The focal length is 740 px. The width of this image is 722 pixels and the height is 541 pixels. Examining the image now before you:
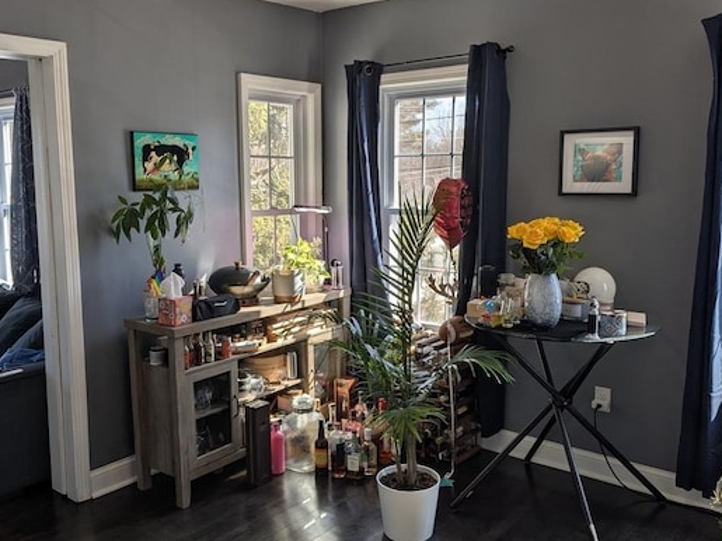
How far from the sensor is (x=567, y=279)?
358cm

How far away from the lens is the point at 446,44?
4.09 metres

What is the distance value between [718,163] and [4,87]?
15.0 ft

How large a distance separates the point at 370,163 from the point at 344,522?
6.68 feet

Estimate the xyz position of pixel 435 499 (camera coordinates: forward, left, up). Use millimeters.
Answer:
(3150, -317, -979)

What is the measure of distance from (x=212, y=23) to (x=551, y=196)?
6.65ft

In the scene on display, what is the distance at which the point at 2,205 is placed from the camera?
5.57m

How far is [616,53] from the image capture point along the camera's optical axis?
3522 mm

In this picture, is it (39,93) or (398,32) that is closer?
(39,93)

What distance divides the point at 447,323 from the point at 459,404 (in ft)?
1.44

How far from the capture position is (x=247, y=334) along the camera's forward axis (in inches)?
156

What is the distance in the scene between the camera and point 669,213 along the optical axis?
11.2 ft

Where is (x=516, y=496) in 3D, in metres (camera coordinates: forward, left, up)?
(3.56, -0.75, -1.09)

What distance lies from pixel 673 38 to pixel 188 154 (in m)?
2.42

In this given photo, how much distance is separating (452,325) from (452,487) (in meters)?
0.82

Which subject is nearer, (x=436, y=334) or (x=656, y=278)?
(x=656, y=278)

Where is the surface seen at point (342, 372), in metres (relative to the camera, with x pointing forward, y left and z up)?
(4.51, 0.11, -0.62)

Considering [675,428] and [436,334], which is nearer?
[675,428]

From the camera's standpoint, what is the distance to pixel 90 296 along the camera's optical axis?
3.54 meters

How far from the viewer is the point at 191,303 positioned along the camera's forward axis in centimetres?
353

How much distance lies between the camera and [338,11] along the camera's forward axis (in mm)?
4546
